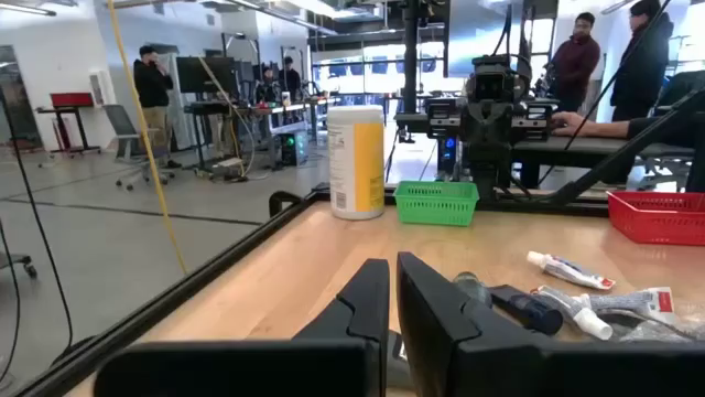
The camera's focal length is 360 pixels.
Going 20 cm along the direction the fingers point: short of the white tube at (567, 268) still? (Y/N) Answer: Y
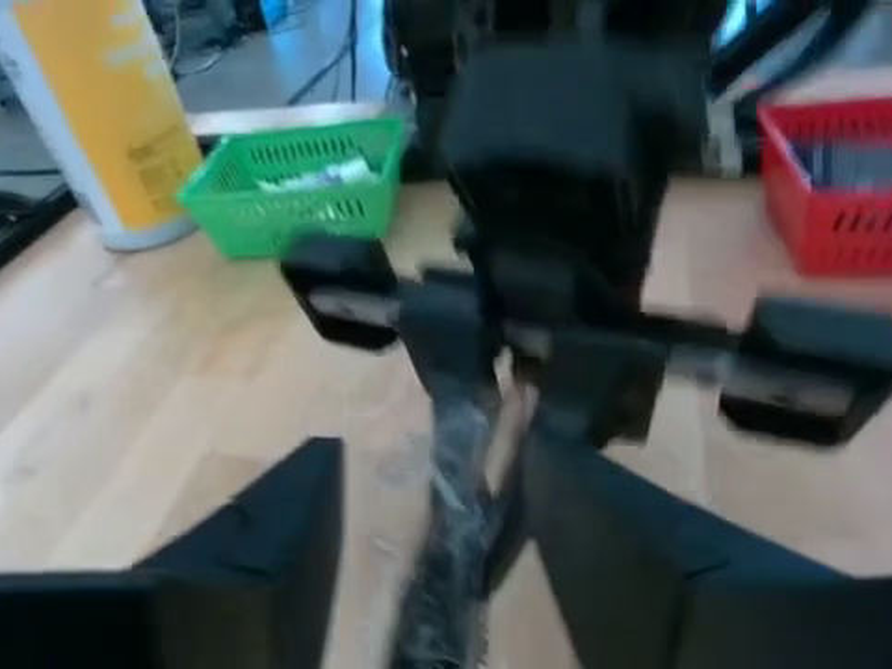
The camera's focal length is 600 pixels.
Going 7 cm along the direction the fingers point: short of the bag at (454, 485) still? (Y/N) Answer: N
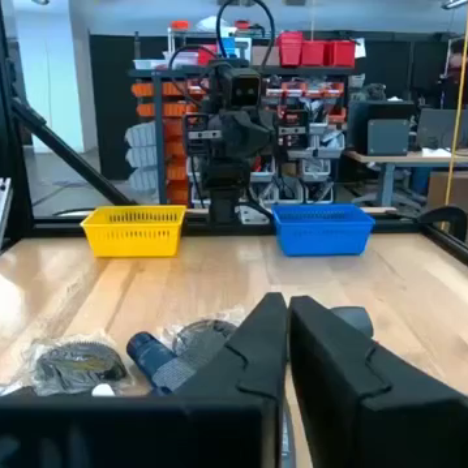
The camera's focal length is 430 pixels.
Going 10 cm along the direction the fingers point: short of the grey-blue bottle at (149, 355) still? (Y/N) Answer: Y
